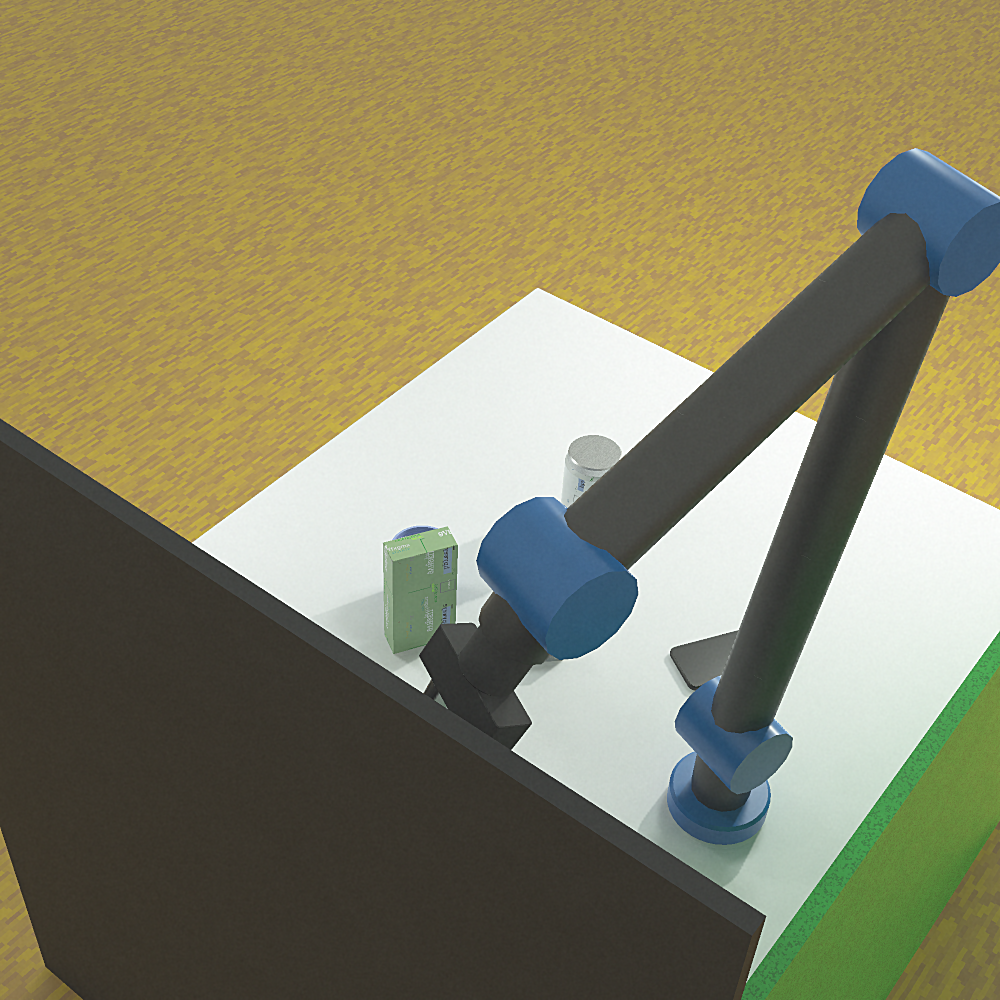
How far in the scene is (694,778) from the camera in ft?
5.85

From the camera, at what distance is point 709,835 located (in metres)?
1.77

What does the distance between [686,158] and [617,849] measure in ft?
10.96

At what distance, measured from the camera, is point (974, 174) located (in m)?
4.18

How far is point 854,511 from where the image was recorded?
1494 millimetres

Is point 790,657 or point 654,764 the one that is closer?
point 790,657

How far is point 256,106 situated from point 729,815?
3.09 m

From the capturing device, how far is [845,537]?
151.7 cm

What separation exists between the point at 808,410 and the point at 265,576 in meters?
1.70

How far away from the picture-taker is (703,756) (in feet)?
5.64

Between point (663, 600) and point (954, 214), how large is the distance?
2.961 ft

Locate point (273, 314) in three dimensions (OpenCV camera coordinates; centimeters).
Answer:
(-54.0, -44.3, 358.0)

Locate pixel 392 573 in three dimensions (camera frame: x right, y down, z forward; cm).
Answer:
(-13.4, 9.2, 187.5)

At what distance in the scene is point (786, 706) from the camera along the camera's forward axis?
194.5 centimetres

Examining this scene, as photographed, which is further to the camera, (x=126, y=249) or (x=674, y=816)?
(x=126, y=249)

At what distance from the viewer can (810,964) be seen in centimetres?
138.5

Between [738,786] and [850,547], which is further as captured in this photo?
[850,547]

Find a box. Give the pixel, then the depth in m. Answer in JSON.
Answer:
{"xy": [419, 587], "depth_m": 1.912}
